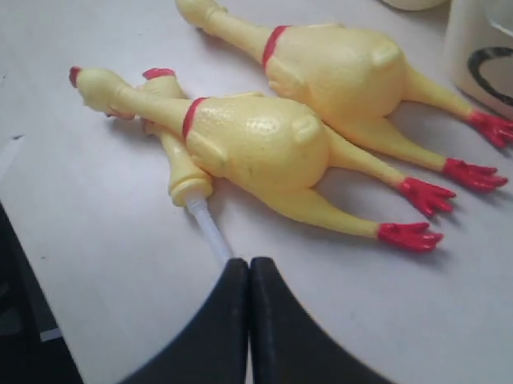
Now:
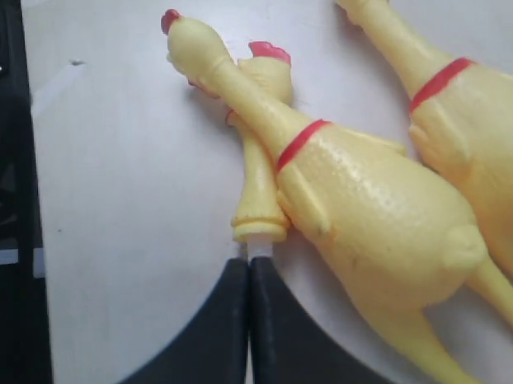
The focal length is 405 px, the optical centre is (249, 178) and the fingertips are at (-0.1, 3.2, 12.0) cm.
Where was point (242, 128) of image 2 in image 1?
[156, 129]
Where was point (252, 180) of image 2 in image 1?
[173, 158]
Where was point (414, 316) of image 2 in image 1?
[307, 194]
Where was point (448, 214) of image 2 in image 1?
[291, 114]
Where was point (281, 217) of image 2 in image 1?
[200, 172]
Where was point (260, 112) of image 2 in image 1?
[158, 108]
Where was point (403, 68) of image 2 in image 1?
[249, 47]
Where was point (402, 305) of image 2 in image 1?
[290, 185]
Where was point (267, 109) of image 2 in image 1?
[162, 104]
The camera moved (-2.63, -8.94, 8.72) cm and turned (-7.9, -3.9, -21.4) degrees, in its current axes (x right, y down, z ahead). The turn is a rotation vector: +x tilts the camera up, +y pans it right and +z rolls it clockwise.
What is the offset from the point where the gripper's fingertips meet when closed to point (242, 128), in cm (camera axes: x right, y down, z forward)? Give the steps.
Same point in image 1: (156, 129)
Lens distortion: small
With the camera's turn undone = (156, 129) rotated by (7.9, 3.9, 21.4) degrees = (217, 47)
Parallax in y = 47 - 128 = -81 px
Pixels from centre = 47 - 178 = -131 px
Depth = (focal length * move down - pixels from centre * move ahead) / parallax = (405 * (-8.94) - (-131) * 8.72) / (-81) = (-3620.7 - (-1142.32)) / (-81) = -2478.38 / (-81) = 30.6 cm
Right of the camera = (x - centre x) * depth / focal length = (242 - 249) * 30.6 / 405 = -0.5 cm
Down from the camera = (y - centre y) * depth / focal length = (128 - 178) * 30.6 / 405 = -3.8 cm
Offset = (right, down, depth) - fingertips = (-0.5, -3.8, 30.6) - (-0.1, 3.2, 12.0) = (-0.4, -7.0, 18.6) cm
Between the fingers? no
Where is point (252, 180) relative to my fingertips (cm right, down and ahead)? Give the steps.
Same point in image 1: (173, 158)
Lens distortion: small
With the camera's turn undone = (173, 158) rotated by (7.9, 3.9, 21.4) degrees = (222, 81)
Parallax in y = 81 - 180 = -99 px
Pixels from centre = 81 - 178 = -97 px
Depth = (focal length * move down - pixels from centre * move ahead) / parallax = (405 * (-8.94) - (-97) * 8.72) / (-99) = (-3620.7 - (-845.84)) / (-99) = -2774.86 / (-99) = 28.0 cm
Right of the camera = (x - centre x) * depth / focal length = (252 - 249) * 28.0 / 405 = 0.2 cm
Down from the camera = (y - centre y) * depth / focal length = (180 - 178) * 28.0 / 405 = 0.1 cm
Offset = (right, down, depth) - fingertips = (0.2, 0.1, 28.0) - (-0.1, 3.2, 12.0) = (0.3, -3.1, 16.0) cm
Between the fingers? no
